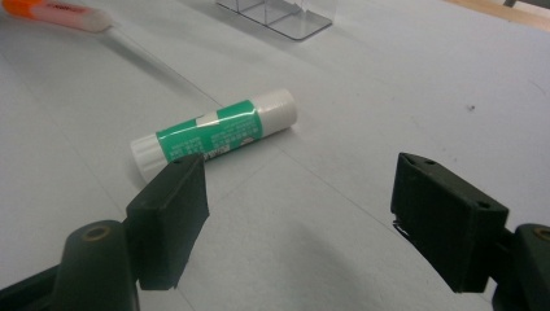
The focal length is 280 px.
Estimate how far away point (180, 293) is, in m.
0.125
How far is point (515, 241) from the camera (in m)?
0.063
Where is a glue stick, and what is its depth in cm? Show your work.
Pixel: (213, 134)
Edges: (137, 162), (294, 103)
Apparent span = √((294 - 137)² + (162 - 103)²) = 168 px
Real span ≈ 9.5 cm
Depth = focal length × real span / apparent span = 280 × 9.5 / 168 = 15.8 cm
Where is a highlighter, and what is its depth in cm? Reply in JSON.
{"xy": [81, 17], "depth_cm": 26.5}
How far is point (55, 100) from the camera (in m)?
0.208
